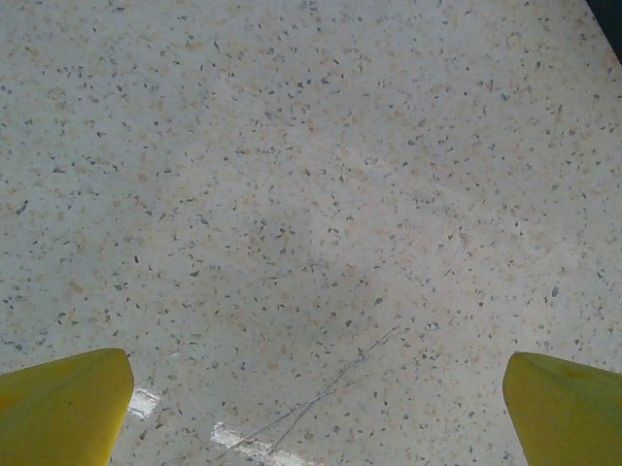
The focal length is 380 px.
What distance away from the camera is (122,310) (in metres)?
0.181

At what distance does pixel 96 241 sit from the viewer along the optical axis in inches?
7.09

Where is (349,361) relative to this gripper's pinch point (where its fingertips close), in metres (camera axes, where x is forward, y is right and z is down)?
(0.096, 0.018, 0.031)

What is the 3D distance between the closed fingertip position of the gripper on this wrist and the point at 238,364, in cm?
10.4

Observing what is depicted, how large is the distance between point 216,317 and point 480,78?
182mm

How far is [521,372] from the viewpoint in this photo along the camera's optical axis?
3.39 inches

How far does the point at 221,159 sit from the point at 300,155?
0.128 ft

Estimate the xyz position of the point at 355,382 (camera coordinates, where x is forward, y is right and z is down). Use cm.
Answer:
(19.0, 2.2, 7.5)

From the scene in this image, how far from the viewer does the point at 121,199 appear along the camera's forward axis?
0.594ft

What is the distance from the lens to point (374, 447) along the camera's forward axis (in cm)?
19.0

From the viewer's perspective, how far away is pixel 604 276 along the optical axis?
20.0 centimetres

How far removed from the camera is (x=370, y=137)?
0.190m

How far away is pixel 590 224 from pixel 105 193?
24.9cm

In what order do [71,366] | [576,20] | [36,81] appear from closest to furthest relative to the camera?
[71,366] → [36,81] → [576,20]

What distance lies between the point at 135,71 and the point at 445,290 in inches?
7.41

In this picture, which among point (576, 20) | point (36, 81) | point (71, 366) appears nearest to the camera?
point (71, 366)

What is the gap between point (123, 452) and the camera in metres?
0.181

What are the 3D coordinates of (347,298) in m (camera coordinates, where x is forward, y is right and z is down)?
(0.189, 0.018, 0.033)

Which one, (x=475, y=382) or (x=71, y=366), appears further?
(x=475, y=382)

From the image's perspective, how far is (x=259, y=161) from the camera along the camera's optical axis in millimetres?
186

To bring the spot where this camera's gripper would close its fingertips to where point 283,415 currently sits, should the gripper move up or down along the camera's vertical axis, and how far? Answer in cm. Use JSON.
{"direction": "down", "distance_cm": 5.6}

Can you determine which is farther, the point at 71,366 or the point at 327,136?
the point at 327,136

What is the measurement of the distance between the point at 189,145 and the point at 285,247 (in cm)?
6.8

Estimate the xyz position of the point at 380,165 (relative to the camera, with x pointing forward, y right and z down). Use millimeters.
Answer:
(191, 35, -34)

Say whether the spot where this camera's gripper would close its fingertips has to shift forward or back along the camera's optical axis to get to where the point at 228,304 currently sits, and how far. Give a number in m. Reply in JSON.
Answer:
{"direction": "forward", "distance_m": 0.092}

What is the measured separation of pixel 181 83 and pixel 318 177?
0.265 feet

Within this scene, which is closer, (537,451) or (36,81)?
(537,451)
